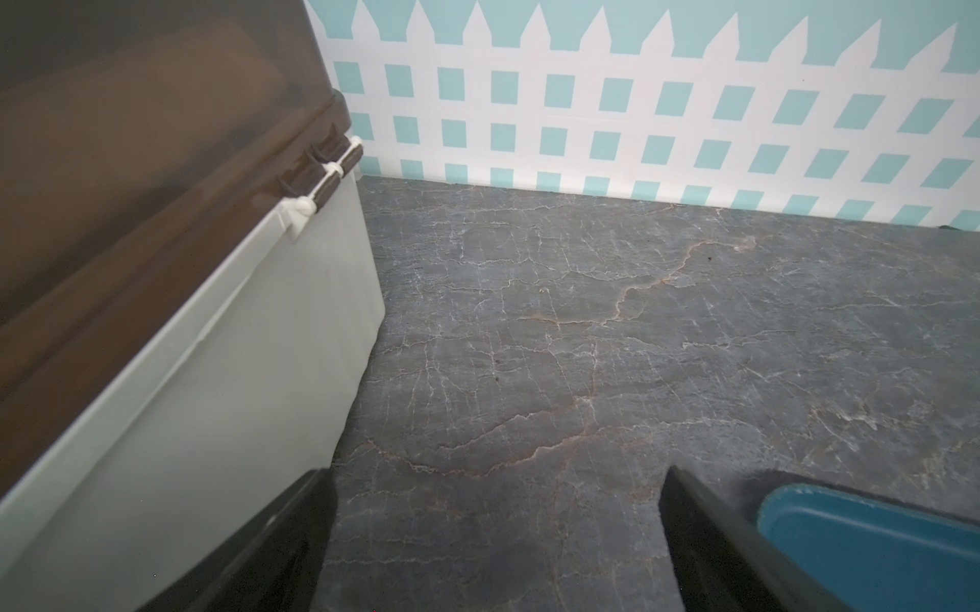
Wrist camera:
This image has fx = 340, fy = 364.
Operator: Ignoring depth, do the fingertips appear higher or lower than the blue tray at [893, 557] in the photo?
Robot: Higher
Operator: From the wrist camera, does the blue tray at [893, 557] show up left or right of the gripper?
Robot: Right
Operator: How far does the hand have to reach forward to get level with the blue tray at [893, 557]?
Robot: 2.9 centimeters
